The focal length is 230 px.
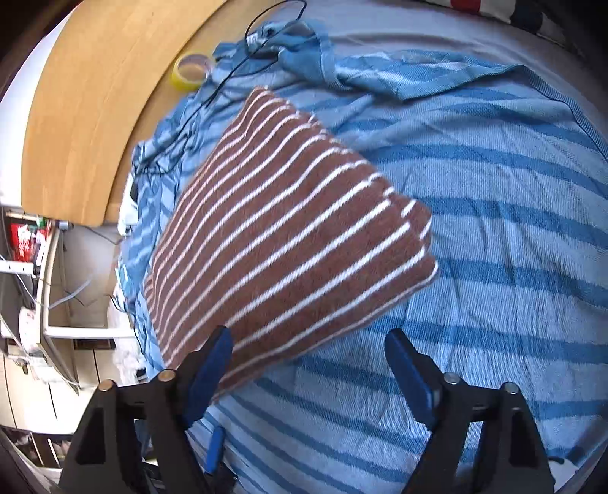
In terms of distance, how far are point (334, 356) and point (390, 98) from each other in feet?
0.673

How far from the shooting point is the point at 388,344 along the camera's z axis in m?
0.101

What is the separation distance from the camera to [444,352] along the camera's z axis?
0.113m

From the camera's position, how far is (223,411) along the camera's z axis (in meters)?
0.239

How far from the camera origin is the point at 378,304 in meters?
0.111

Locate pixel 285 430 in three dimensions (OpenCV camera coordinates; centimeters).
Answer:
(-1.7, 15.6, 17.7)

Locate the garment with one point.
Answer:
(281, 236)

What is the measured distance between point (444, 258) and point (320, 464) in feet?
0.639

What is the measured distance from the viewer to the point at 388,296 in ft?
0.353

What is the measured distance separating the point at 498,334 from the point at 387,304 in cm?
7.4

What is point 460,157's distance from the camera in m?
0.115

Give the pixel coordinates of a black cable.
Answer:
[236,68]

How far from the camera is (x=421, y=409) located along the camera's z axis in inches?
2.46

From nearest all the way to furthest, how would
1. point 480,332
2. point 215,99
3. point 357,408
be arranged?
point 480,332, point 357,408, point 215,99

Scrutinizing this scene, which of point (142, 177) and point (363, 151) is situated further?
point (142, 177)

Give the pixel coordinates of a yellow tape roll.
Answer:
(189, 72)

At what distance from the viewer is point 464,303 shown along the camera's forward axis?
0.110m

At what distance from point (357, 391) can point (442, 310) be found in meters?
0.080

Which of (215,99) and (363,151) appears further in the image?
(215,99)

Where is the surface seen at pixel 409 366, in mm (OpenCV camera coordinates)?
(41, 40, 78)
